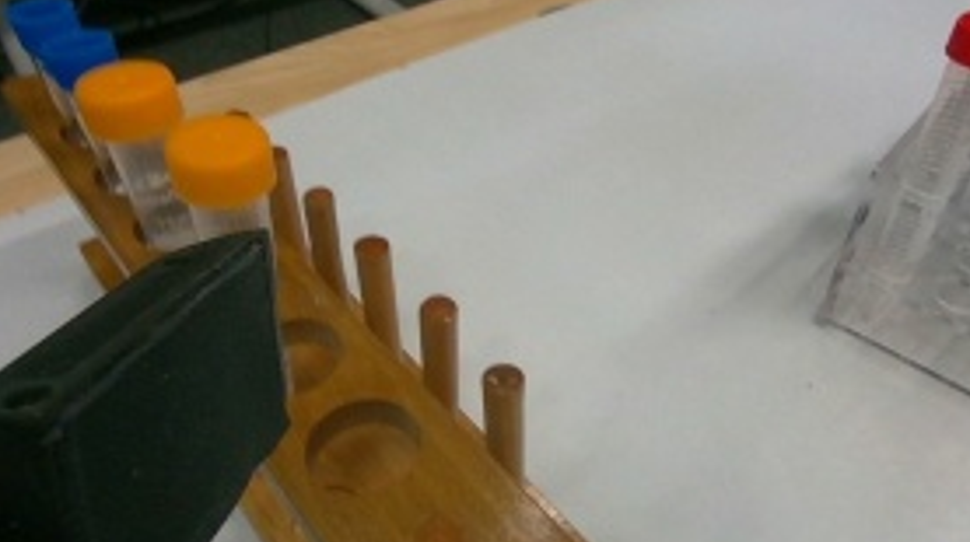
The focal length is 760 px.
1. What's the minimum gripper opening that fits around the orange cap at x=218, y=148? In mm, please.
21 mm
